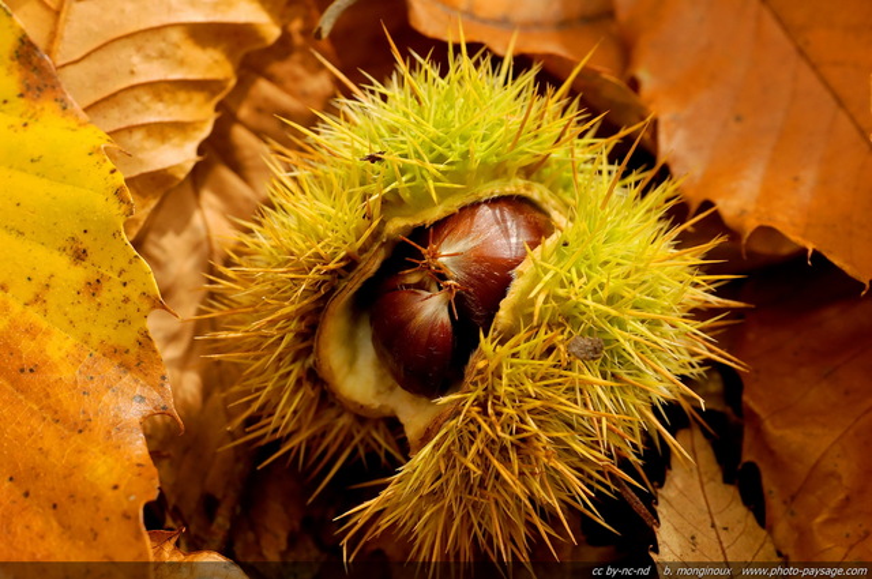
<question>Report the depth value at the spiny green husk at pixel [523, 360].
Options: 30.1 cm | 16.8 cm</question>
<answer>16.8 cm</answer>
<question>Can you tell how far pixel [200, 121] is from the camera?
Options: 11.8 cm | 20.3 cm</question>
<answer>20.3 cm</answer>
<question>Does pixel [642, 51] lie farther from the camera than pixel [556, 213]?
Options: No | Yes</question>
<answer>Yes</answer>
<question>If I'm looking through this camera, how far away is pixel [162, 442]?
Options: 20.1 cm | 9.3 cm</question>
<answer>20.1 cm</answer>
